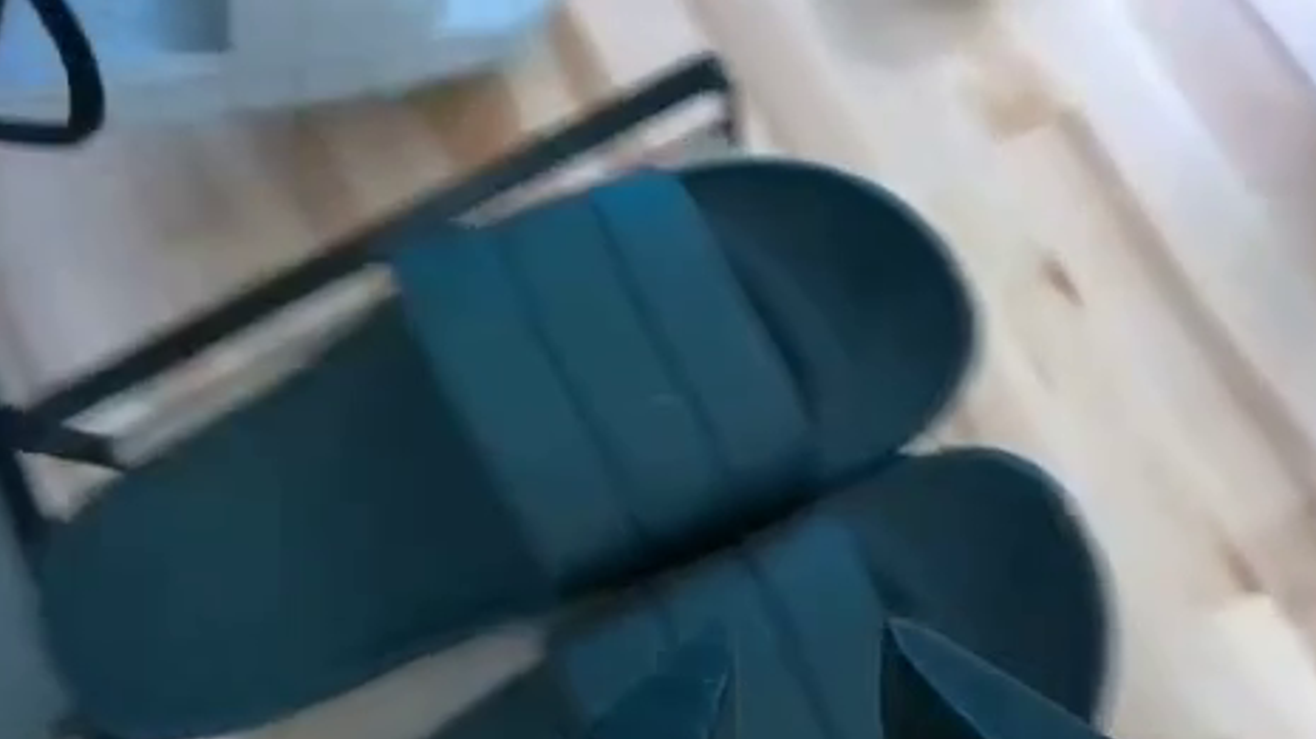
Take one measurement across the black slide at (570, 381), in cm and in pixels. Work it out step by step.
Physical size ~ 23.4 cm
Edge pixels: (42, 585), (935, 241)
Size in pixels = sqrt((935 - 42)**2 + (585 - 241)**2) = 957 px
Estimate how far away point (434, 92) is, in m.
0.43
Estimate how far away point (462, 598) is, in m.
0.22
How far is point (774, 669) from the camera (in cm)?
19.1
